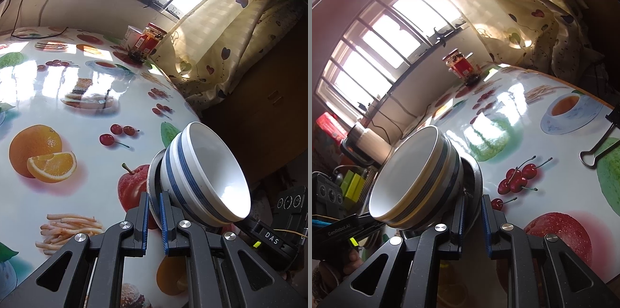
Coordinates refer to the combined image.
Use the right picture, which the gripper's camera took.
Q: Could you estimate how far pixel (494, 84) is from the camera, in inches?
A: It's about 13.4 in away.
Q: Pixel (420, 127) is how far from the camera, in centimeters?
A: Roughly 54.1 cm from the viewpoint.
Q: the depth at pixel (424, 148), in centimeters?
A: Depth: 15.5 cm.
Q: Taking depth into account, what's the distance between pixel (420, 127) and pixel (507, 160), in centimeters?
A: Estimated: 44.7 cm.
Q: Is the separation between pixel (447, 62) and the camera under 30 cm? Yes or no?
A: no
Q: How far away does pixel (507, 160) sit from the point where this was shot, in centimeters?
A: Roughly 17.4 cm from the viewpoint.
